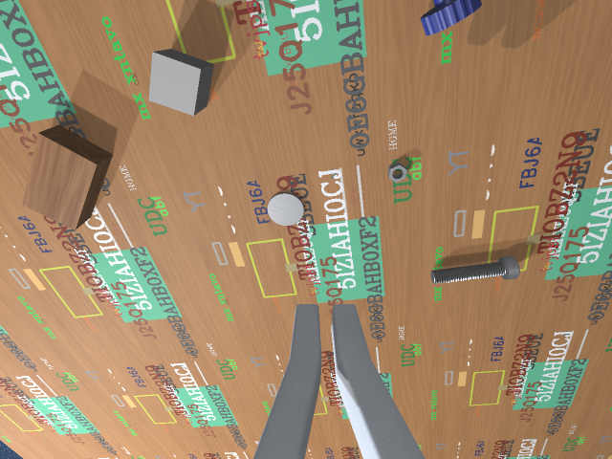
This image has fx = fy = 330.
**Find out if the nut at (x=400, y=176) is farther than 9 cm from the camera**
Yes.

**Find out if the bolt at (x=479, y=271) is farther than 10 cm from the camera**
Yes.

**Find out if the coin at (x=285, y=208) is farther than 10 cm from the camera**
Yes.

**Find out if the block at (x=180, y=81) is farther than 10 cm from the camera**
Yes.

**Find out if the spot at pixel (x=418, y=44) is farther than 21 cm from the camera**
No.

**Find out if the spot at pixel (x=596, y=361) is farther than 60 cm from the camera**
No.

